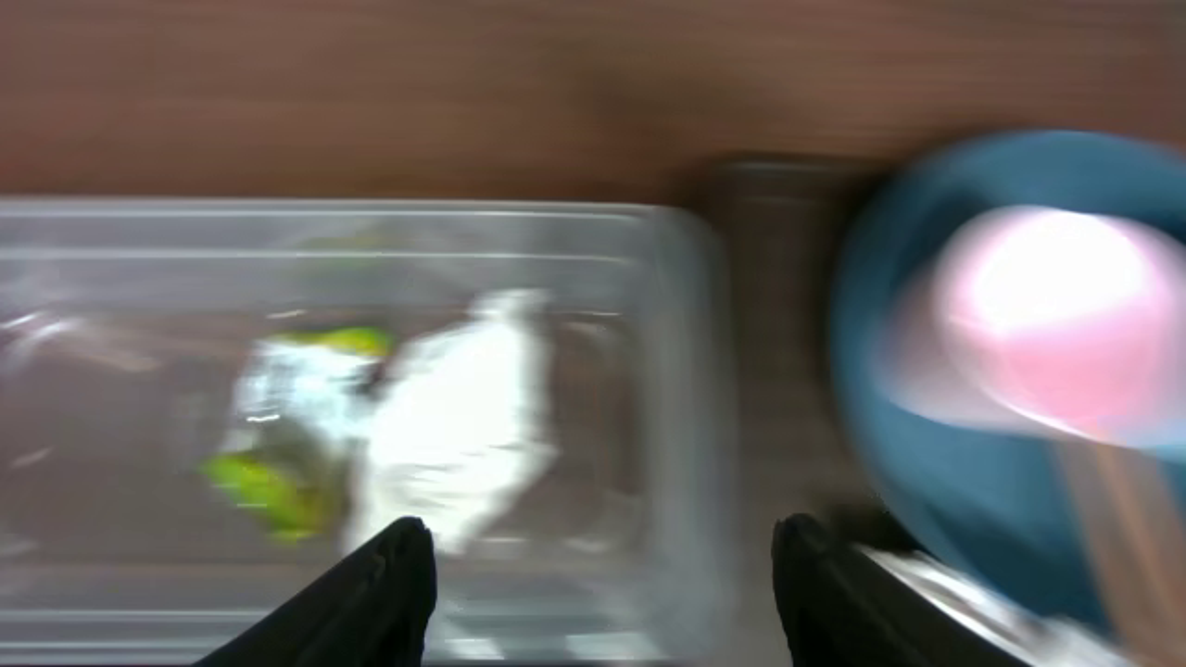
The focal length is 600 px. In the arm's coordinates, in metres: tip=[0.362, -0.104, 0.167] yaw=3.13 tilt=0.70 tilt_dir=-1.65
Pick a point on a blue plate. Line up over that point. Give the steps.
Blue plate: at (970, 482)
Going straight down, the gripper lands at: (574, 507)
Error right in the image ≈ 0.178 m
Error up in the image ≈ 0.011 m
Image right, in the arm's axes = (cos(yaw), sin(yaw)) = (cos(3.13), sin(3.13)) = (-1.000, 0.012)
Image up, in the arm's axes = (-sin(yaw), cos(yaw)) = (-0.012, -1.000)
Move = error right · image right + error up · image up = 0.178 · (-1.000, 0.012) + 0.011 · (-0.012, -1.000) = (-0.178, -0.009) m
Goal = tip + move = (0.362, -0.104) + (-0.178, -0.009) = (0.184, -0.113) m
Distance to move = √((-0.178)² + (-0.009)²) = 0.178 m
Lined up to begin with (within 0.02 m)? 0.178 ≥ 0.02, so no
